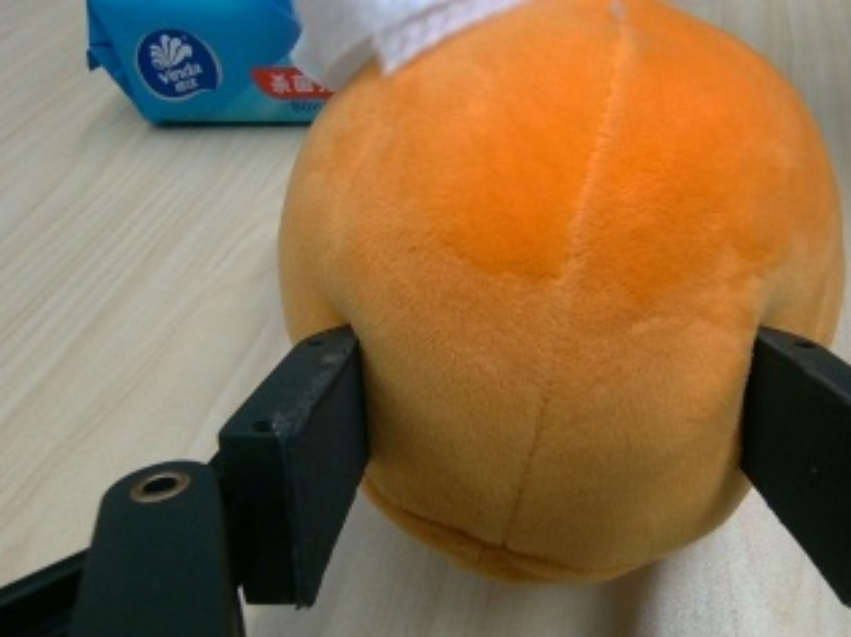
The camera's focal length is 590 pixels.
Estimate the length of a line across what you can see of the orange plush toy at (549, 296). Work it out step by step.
True span ~ 7.6 cm
Opposite edges: (366, 370), (832, 183)
Span in the image = sqrt((832 - 366)**2 + (370 - 183)**2) = 502 px
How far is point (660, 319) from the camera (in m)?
0.08
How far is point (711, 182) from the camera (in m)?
0.08
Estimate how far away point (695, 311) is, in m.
0.08
